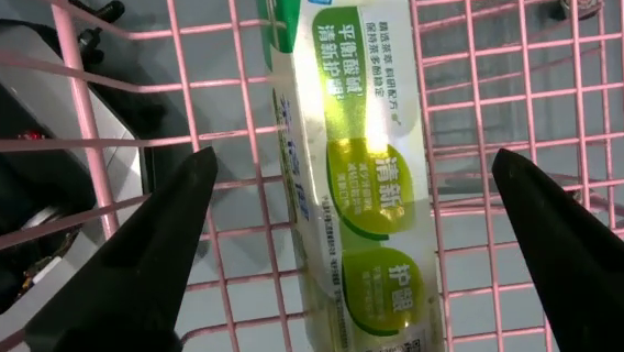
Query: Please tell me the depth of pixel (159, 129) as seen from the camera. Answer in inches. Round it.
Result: 29 in, roughly.
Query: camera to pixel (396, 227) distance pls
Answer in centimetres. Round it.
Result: Somewhere near 11 cm.
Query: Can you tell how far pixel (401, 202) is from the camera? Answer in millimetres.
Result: About 114 mm from the camera.
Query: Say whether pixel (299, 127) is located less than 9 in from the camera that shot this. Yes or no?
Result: yes
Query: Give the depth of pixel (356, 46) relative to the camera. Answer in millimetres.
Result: Pixel (356, 46) sits about 111 mm away.
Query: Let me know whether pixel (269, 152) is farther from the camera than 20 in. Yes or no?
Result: yes
